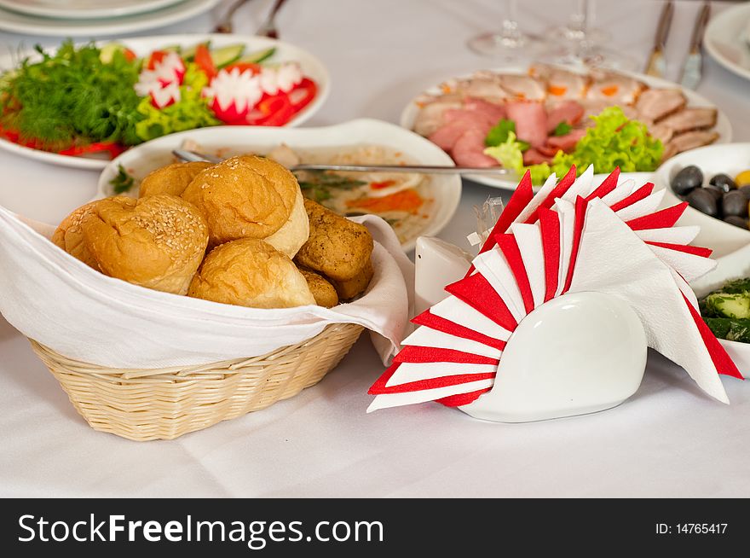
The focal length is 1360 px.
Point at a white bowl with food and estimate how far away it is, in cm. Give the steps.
Position in the image: (323, 147)
Endpoints: (111, 162), (458, 185)
Size in the image = sqrt((458 - 111)^2 + (185 - 162)^2) = 348 px
True size: about 27.0 cm
Distance = focal length * true size / size in the image = 1360 * 27.0 / 348 = 105.5 cm
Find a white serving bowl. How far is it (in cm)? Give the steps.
Position in the image: (303, 142)
Endpoints: (114, 159), (459, 177)
Size in the image = sqrt((459 - 114)^2 + (177 - 159)^2) = 345 px
True size: about 27.6 cm
Distance = focal length * true size / size in the image = 1360 * 27.6 / 345 = 108.8 cm
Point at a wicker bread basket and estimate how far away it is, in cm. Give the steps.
Position in the image: (194, 387)
Endpoints: (74, 405), (353, 344)
Size in the image = sqrt((353 - 74)^2 + (405 - 344)^2) = 286 px
True size: about 16.0 cm
Distance = focal length * true size / size in the image = 1360 * 16.0 / 286 = 76.1 cm
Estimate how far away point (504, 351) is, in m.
0.749
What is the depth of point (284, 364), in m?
0.774
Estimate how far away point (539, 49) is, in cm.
135.2
